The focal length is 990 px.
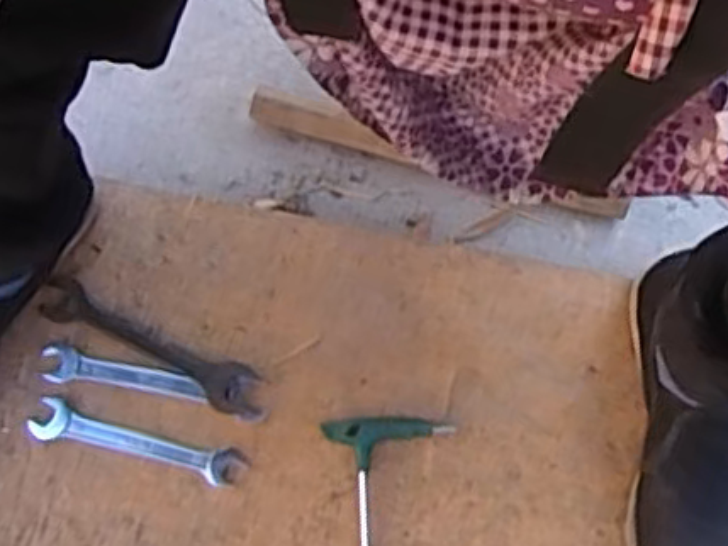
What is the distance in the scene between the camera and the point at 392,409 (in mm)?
694

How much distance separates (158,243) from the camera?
2.367 feet

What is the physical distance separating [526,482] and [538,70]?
1.051 ft

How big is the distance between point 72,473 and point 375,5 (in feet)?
1.354

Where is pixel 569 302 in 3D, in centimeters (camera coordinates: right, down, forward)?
(15.0, 2.2, 72.9)

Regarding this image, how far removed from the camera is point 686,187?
0.544 metres

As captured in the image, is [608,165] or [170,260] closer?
[608,165]

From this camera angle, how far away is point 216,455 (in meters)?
0.668

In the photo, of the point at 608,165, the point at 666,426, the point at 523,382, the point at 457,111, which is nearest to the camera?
the point at 608,165

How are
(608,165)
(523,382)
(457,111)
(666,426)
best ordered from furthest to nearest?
1. (523,382)
2. (666,426)
3. (457,111)
4. (608,165)

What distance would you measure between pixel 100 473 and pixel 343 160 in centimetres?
30.1

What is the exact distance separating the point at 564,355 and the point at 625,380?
4.7 cm

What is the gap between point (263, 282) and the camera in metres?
0.719

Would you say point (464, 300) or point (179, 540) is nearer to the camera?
point (179, 540)

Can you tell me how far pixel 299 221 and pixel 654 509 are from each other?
31.9 centimetres

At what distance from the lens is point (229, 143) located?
784 mm

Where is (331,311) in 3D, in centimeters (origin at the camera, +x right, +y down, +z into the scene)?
(-2.3, 2.8, 71.4)

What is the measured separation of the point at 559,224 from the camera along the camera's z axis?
2.531 feet

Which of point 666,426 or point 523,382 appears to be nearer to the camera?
point 666,426

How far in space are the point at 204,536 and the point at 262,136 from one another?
1.038ft

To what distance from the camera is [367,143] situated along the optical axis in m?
0.760

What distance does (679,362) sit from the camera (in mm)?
626

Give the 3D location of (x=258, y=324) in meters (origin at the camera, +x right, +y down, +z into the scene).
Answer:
(-0.075, 0.037, 0.705)
